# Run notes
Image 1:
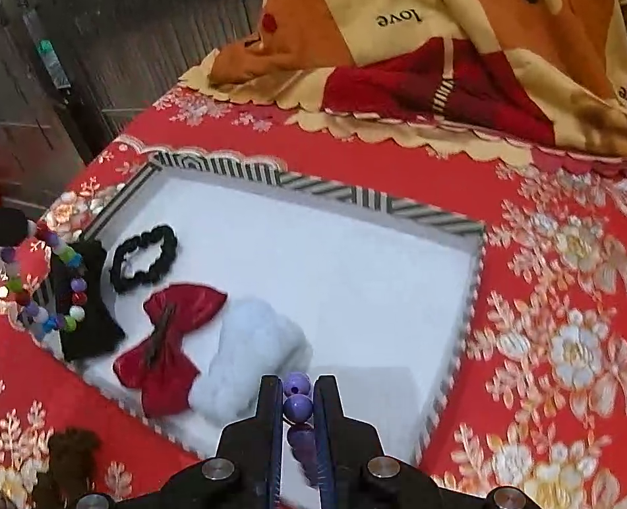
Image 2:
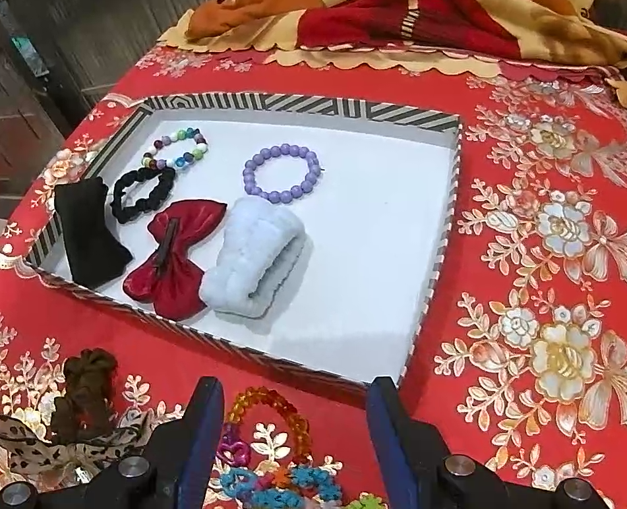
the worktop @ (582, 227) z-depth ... 27.1 cm
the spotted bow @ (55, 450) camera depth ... 21.1 cm
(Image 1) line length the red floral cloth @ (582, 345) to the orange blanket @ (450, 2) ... 41.1 cm
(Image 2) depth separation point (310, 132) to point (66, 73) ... 65.6 cm
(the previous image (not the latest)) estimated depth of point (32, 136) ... 126.7 cm
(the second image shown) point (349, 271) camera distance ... 27.9 cm
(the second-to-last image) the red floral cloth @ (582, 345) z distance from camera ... 25.1 cm
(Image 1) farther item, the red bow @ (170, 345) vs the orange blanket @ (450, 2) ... the orange blanket
